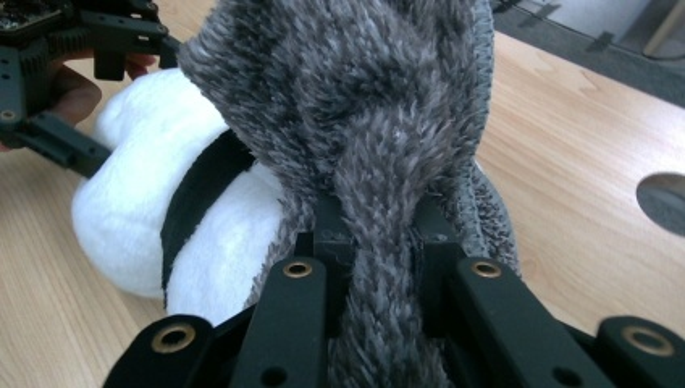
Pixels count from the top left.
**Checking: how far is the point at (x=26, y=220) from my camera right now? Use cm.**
26.9 centimeters.

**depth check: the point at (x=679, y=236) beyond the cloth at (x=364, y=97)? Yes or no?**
Yes.

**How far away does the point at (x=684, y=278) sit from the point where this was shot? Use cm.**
19.7 centimeters.

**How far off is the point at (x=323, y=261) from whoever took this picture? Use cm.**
7.7 centimeters.

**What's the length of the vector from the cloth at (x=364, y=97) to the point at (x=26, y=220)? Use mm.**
313 millimeters.

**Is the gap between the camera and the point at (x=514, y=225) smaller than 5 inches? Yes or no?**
No.

